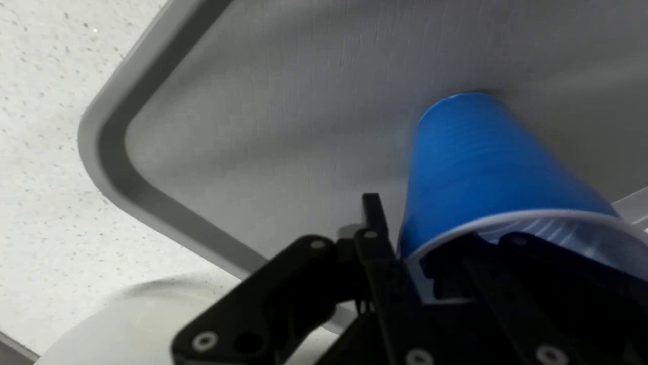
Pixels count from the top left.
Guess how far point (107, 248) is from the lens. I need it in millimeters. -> I'd estimate 297 mm.
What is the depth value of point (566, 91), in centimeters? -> Its depth is about 20.8 cm.
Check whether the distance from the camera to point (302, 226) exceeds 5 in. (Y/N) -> Y.
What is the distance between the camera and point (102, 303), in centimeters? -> Maybe 34.3 cm.
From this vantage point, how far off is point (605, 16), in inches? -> 7.3 in or so.
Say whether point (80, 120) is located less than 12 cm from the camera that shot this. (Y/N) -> N.
